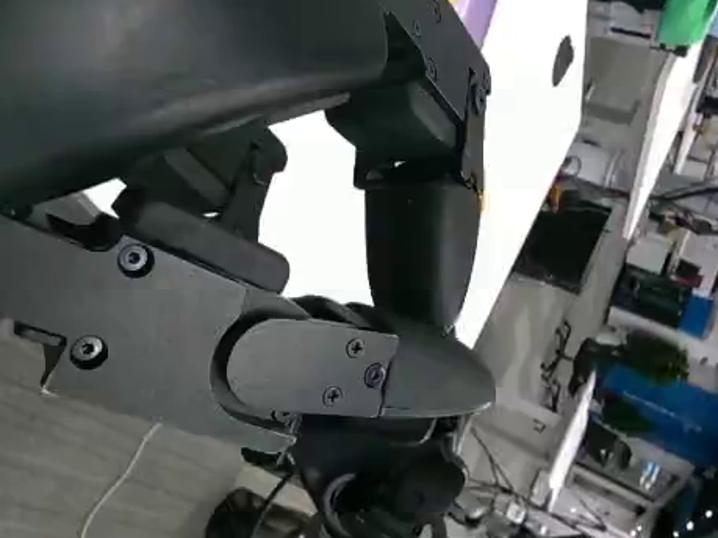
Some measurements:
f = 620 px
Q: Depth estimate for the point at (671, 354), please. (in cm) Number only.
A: 460.9
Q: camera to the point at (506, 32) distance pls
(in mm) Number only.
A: 511
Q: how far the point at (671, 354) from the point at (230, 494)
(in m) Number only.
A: 3.945
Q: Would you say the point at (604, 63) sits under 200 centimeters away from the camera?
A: no
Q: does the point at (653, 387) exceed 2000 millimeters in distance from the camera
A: yes
